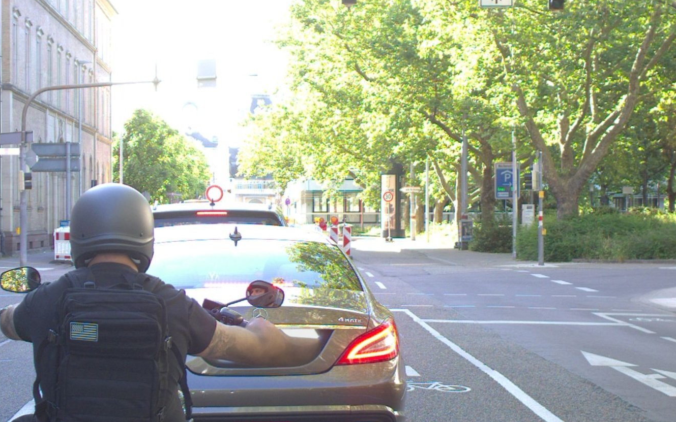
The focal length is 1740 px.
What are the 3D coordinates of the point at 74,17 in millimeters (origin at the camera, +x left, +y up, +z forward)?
(11314, 8270, 74569)

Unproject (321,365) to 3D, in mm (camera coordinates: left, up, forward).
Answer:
(92, -831, 9395)

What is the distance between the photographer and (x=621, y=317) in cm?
2656

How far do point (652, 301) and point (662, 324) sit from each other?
19.8 ft

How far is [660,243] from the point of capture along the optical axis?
5303cm

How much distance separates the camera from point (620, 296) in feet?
108

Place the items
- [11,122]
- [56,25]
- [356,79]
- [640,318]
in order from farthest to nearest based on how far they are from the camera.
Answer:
[356,79], [56,25], [11,122], [640,318]

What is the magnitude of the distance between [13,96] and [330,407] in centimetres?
5221

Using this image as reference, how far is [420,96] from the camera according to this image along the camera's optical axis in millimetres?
72352

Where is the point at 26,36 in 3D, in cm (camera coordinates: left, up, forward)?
(1086, 607, 6053)

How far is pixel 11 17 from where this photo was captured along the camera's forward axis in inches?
2348

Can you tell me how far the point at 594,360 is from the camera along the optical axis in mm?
18559

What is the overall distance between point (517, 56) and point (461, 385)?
140 ft

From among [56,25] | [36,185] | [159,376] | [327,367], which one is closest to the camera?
[159,376]

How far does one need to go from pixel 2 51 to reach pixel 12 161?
4.11m

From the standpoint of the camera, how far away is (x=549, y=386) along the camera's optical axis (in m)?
15.5

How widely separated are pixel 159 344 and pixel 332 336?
462cm

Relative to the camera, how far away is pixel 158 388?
16.0 feet

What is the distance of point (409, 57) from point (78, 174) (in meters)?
16.7

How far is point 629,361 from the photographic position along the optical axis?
727 inches

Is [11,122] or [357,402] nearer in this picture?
[357,402]

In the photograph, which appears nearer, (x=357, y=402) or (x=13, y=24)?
(x=357, y=402)

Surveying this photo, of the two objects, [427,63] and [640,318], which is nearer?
[640,318]
